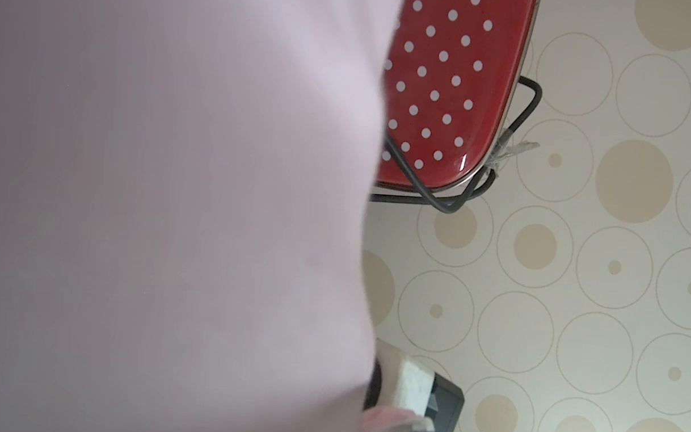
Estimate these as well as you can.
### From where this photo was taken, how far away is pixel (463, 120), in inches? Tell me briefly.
Measured from the camera, pixel (463, 120) is 10.2 in away.

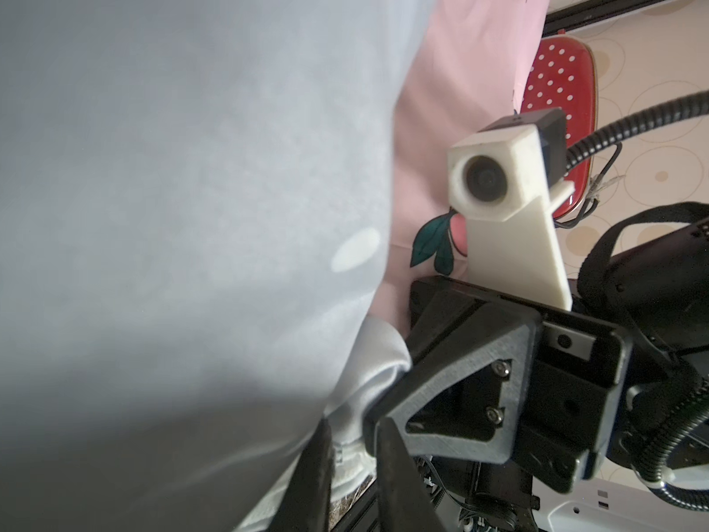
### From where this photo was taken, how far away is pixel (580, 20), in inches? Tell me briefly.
Measured from the camera, pixel (580, 20) is 25.6 in away.

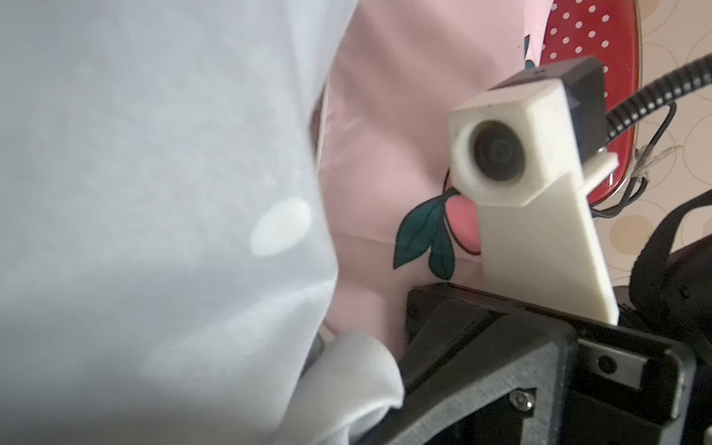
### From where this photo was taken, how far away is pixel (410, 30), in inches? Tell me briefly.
Measured from the camera, pixel (410, 30) is 7.8 in away.

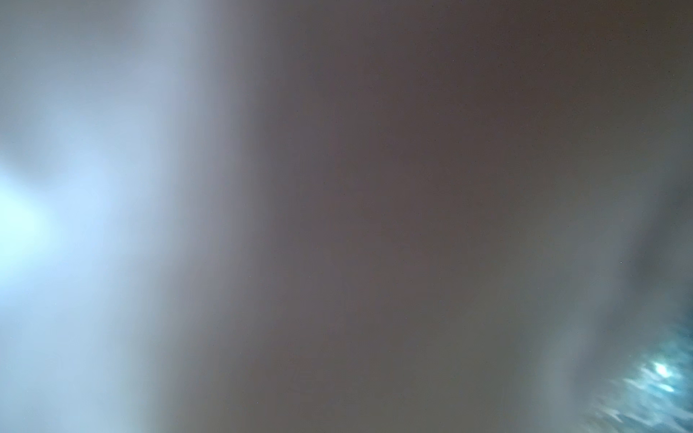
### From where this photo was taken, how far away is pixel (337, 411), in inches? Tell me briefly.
Measured from the camera, pixel (337, 411) is 2.5 in away.

